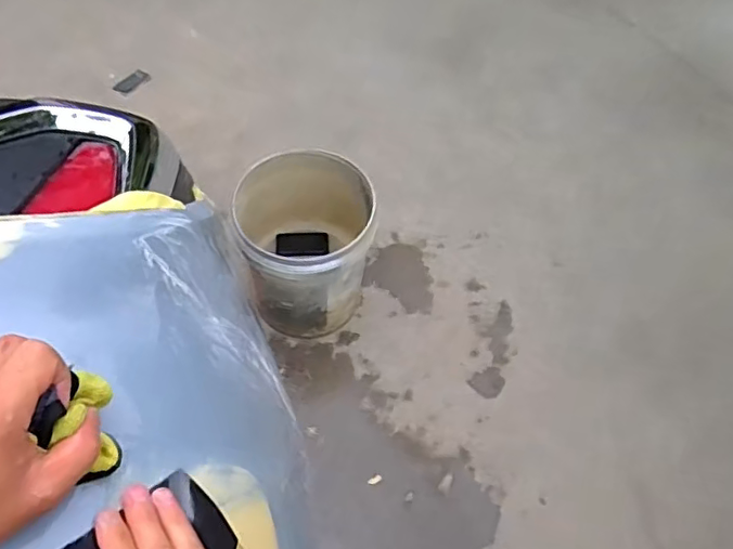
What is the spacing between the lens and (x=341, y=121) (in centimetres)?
185.3

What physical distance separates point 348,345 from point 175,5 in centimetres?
127.4

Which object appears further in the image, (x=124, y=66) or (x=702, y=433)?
(x=124, y=66)

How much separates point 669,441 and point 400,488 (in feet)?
1.935

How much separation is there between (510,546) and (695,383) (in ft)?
1.813

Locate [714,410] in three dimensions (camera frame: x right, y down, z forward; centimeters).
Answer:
(74.6, 30.1, 146.9)

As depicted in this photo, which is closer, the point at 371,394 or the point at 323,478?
the point at 323,478

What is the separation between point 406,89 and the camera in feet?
5.887

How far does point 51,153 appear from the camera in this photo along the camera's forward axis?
1.487ft

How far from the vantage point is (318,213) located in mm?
1568

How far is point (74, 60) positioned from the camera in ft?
6.622

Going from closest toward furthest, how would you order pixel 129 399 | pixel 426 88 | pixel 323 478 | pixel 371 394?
1. pixel 129 399
2. pixel 323 478
3. pixel 371 394
4. pixel 426 88

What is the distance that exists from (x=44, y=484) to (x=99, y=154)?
28.5 cm

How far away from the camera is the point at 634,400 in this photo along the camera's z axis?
148.0 cm

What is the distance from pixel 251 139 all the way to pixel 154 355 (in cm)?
156.6

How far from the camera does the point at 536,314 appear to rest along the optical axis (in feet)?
5.168

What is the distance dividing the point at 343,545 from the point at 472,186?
952 mm

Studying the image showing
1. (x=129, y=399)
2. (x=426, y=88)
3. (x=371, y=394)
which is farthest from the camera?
(x=426, y=88)

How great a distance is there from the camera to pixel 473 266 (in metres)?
1.637

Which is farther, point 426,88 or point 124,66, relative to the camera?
point 124,66

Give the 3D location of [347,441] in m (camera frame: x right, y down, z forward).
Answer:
(-0.044, 0.362, 1.354)

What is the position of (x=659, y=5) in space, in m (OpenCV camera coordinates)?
(0.807, -0.749, 1.933)

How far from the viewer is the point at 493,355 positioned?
1.534m
